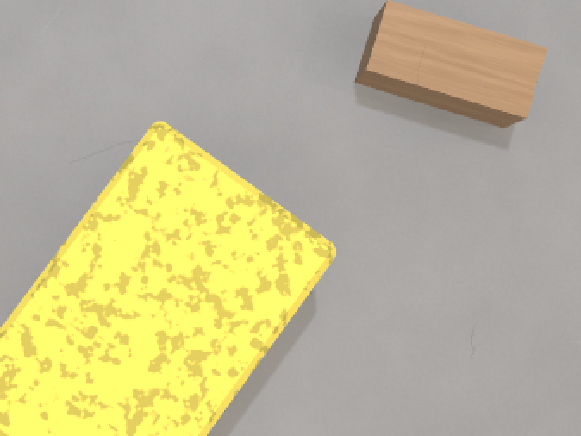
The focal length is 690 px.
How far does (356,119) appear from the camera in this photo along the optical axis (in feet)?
0.683

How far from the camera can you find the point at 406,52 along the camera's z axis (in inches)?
7.77

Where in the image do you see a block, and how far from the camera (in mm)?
[450,64], 199 mm

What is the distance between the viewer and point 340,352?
0.203 metres

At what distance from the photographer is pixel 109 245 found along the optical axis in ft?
0.532

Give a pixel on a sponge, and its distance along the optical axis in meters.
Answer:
(145, 326), 0.162 meters

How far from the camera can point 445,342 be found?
8.19 inches
